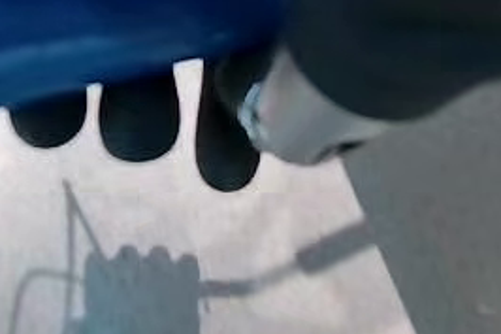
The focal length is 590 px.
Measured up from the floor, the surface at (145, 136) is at 11.4 in.
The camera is 16.5 in above the floor.
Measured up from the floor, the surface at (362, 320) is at 0.0 in.
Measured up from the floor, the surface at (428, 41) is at 14.0 in.
